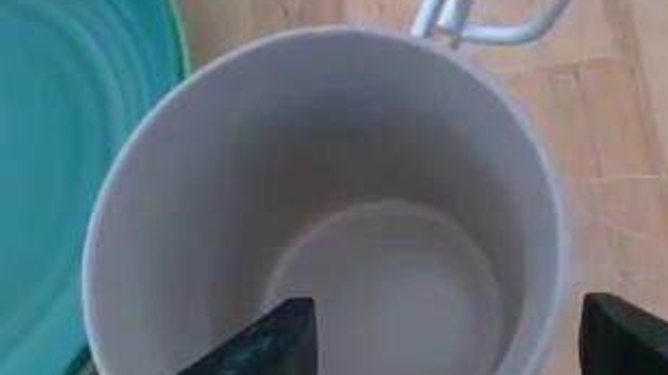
(1) The spot at pixel (541, 272) from the spot at pixel (532, 57), distance in centimetres?
Solution: About 13.5 cm apart.
(2) Range to the spot at pixel (428, 180) in centimetres?
Solution: Roughly 21.1 cm.
(3) Given the spot at pixel (107, 35) and the spot at pixel (402, 87), return the one closer to the camera.
Solution: I'd say the spot at pixel (402, 87).
(4) Camera-to-spot at pixel (11, 269) range in centimetres?
Solution: It's about 25.9 cm away.
(5) What distance separates the spot at pixel (541, 272) from the camera in centimetres?
Solution: Somewhere near 14.5 cm.
(6) What's the range from the camera to the spot at pixel (413, 150) in centimetres?
Solution: The spot at pixel (413, 150) sits about 19.7 cm away.
(7) Q: distance between the spot at pixel (11, 269) and the spot at pixel (428, 180) in centimetres?
Solution: About 15.5 cm, straight-line.
